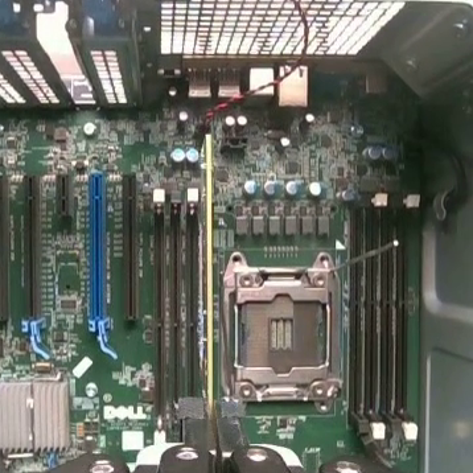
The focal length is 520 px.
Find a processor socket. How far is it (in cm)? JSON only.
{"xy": [280, 316], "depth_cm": 32.9}
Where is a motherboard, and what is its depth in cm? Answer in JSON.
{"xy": [179, 256], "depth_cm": 32.8}
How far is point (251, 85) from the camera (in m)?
0.302
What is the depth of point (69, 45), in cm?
23.1
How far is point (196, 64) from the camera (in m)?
0.304
